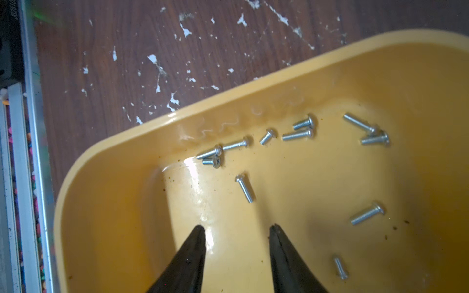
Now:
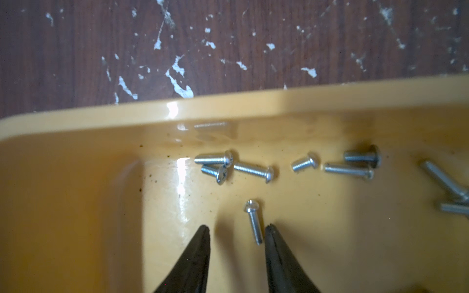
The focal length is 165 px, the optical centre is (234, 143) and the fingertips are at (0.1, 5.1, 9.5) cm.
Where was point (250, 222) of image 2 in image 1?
[241, 189]
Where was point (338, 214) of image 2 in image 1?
[299, 167]
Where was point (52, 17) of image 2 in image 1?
[86, 90]
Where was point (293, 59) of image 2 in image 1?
[247, 74]
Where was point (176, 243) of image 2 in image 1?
[195, 221]
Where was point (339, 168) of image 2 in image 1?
[292, 134]
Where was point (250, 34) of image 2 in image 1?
[216, 66]
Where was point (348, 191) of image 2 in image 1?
[302, 149]
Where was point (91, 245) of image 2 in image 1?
[137, 236]
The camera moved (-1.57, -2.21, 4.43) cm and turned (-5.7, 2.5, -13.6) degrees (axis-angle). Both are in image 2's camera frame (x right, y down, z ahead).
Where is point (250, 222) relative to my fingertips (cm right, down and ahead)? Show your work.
Same point in image 1: (241, 189)
Lens distortion: small
With the camera's turn undone = (241, 189) rotated by (5.7, -2.5, 13.6) degrees = (225, 171)
Shift in y = 171 − 222 = -51 px
Pixels from centre = 171 − 143 = 28 px
Depth = (focal length × move down − pixels from centre × move ahead) ÷ shift = (165 × (-2.21) − 28 × 4.43) ÷ (-51) = (-364.65 − 124.04) ÷ (-51) = -488.69 ÷ (-51) = 9.6 cm
Right of the camera ≈ 0.9 cm
Down from the camera ≈ 4.3 cm
Offset = (right, down, depth) − fingertips = (0.9, 4.3, 9.6) − (0.1, 5.1, 9.5) = (0.8, -0.8, 0.1) cm
Would closing now pinch that exact spot? yes
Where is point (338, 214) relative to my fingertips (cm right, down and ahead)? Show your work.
Same point in image 1: (299, 167)
Lens distortion: small
With the camera's turn undone = (299, 167) rotated by (5.7, -2.5, 13.6) degrees = (285, 164)
Shift in x = 285 − 338 = -53 px
Pixels from centre = 285 − 234 = 51 px
Depth = (focal length × move right − pixels from centre × move ahead) ÷ shift = (165 × (-1.57) − 51 × 4.43) ÷ (-53) = (-259.05 − 225.93) ÷ (-53) = -484.98 ÷ (-53) = 9.2 cm
Right of the camera ≈ 5.8 cm
Down from the camera ≈ 3.7 cm
Offset = (right, down, depth) − fingertips = (5.8, 3.7, 9.2) − (0.1, 5.1, 9.5) = (5.7, -1.4, -0.3) cm
Would closing now pinch that exact spot? no
